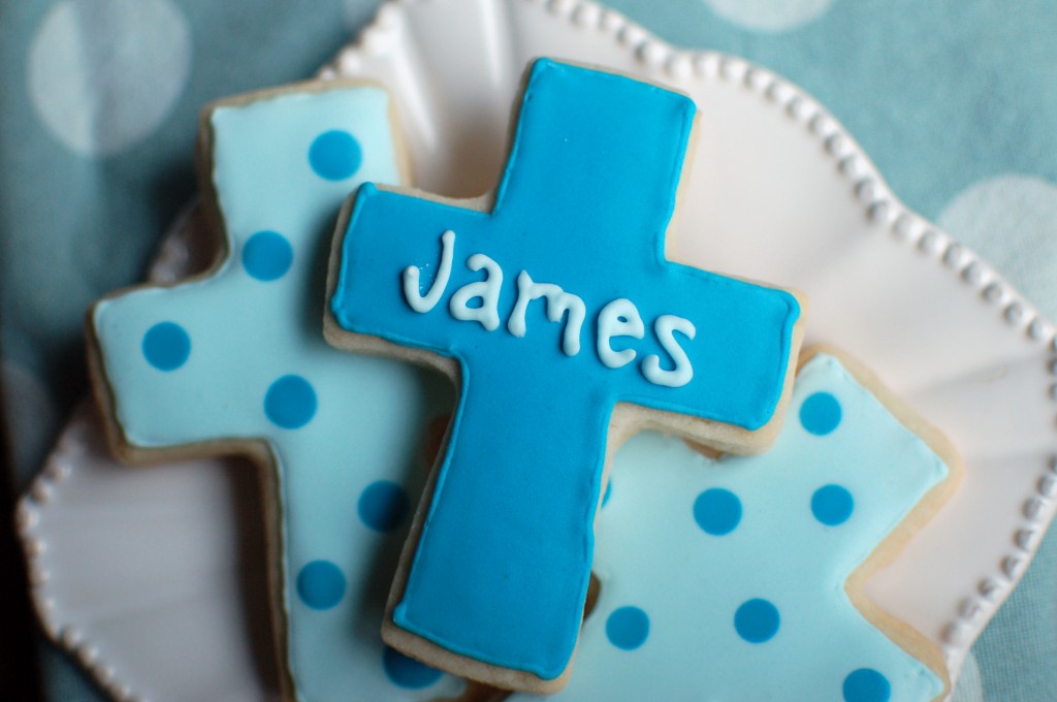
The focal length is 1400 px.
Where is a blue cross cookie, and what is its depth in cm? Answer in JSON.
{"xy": [551, 359], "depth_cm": 22.5}
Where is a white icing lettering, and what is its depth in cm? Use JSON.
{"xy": [555, 312], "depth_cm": 22.6}
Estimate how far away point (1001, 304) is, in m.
0.257
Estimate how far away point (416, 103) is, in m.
0.269
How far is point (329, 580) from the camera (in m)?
0.235
